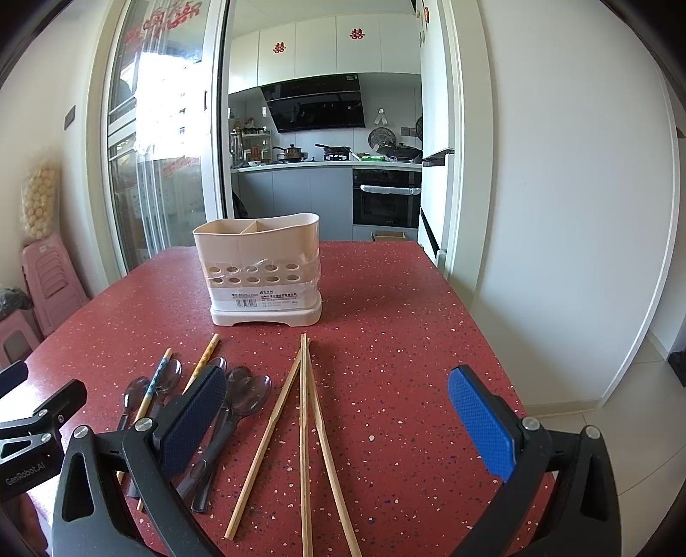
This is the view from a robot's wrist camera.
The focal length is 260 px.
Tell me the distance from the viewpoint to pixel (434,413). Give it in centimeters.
21.0
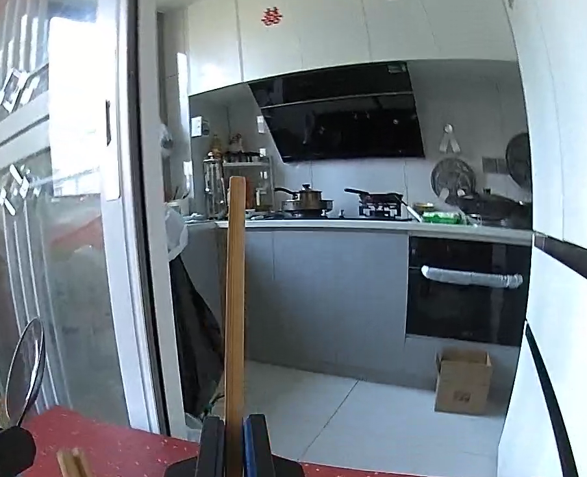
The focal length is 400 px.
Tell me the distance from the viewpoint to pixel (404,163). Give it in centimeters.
221.6
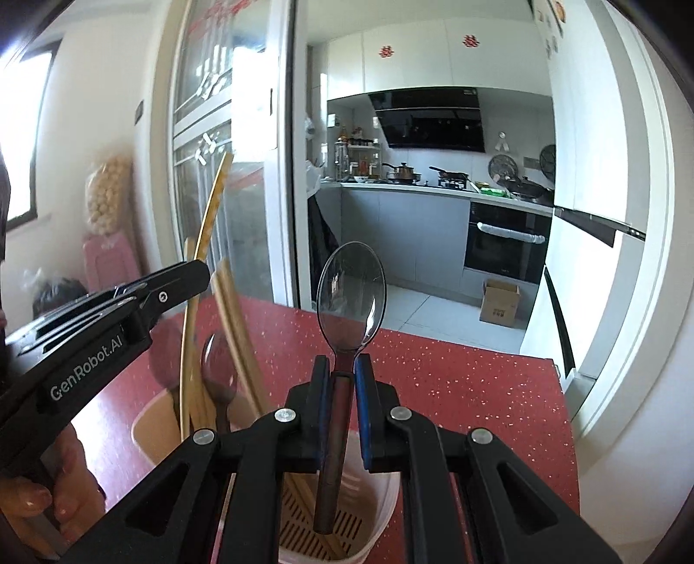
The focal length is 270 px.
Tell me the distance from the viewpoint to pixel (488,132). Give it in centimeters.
158.6
